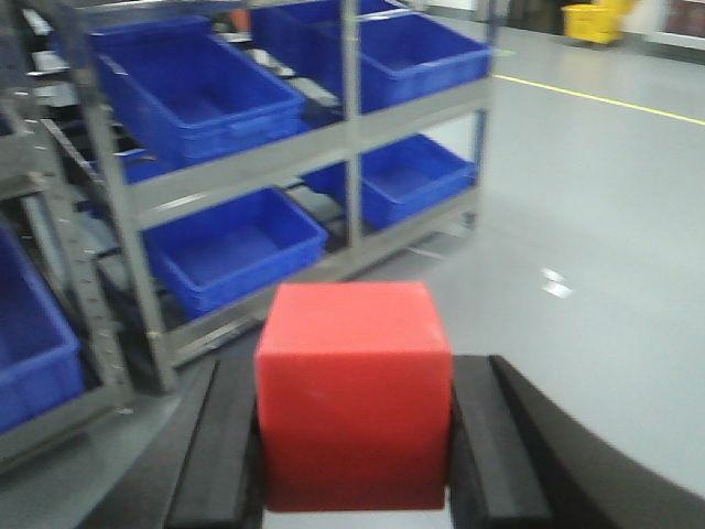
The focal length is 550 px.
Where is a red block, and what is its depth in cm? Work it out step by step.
Pixel: (356, 363)
Edges: (258, 397), (449, 397)
Size in pixels = 449 - 258 = 191 px
True size: about 3.3 cm
Distance = focal length * true size / size in pixels = 550 * 3.3 / 191 = 9.5 cm
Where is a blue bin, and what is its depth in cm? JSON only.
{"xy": [40, 368], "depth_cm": 110.1}
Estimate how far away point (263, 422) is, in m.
0.09
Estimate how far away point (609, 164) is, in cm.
246.1
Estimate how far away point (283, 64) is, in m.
1.72
